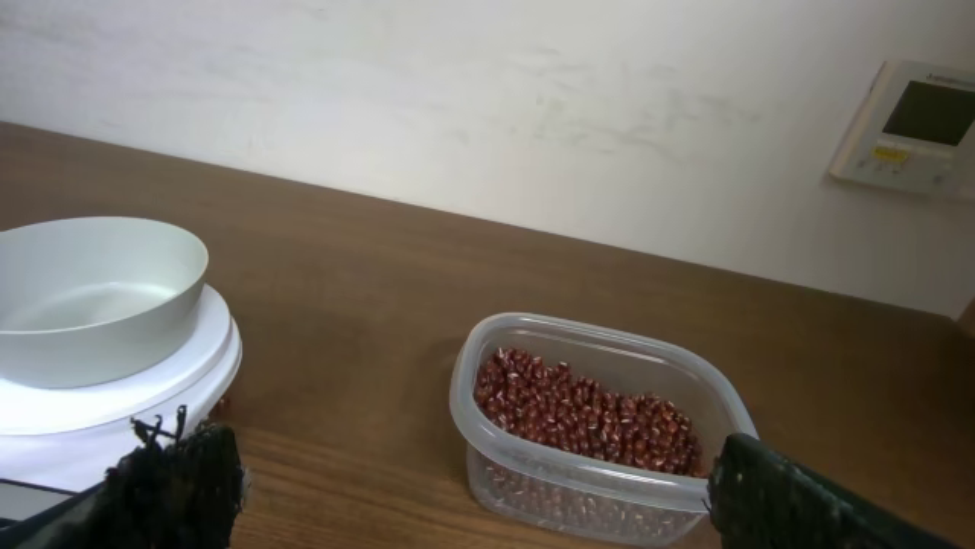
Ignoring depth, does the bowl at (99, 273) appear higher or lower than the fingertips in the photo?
higher
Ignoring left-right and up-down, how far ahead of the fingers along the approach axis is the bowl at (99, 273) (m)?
0.211
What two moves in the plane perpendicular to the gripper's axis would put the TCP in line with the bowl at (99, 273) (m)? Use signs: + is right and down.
-0.247, 0.059
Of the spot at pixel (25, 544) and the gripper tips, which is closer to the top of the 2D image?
the gripper tips
